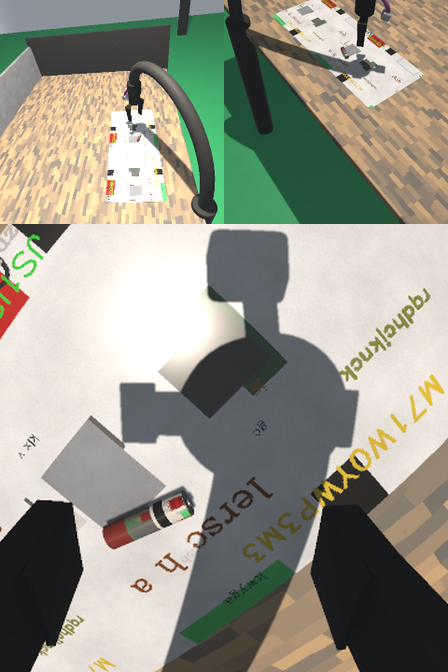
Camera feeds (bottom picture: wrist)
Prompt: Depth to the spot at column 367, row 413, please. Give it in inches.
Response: 7.8 in

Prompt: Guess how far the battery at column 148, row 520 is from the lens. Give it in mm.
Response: 198 mm

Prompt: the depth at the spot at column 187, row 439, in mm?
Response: 198 mm

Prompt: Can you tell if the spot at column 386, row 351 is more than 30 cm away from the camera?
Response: no

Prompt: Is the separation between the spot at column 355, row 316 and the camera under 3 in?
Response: no

